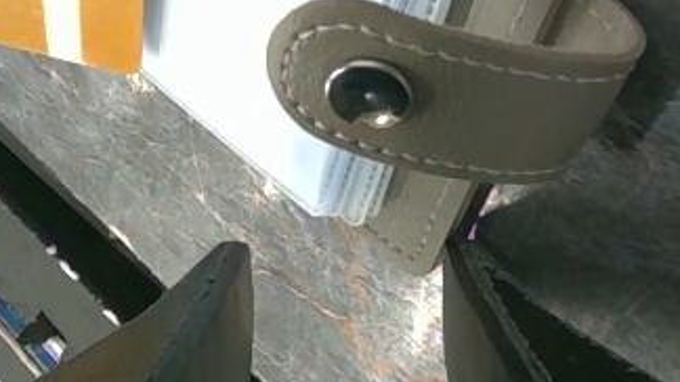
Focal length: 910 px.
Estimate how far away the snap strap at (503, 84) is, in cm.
10.1
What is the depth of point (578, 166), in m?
0.128
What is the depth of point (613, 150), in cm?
12.3
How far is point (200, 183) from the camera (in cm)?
20.1
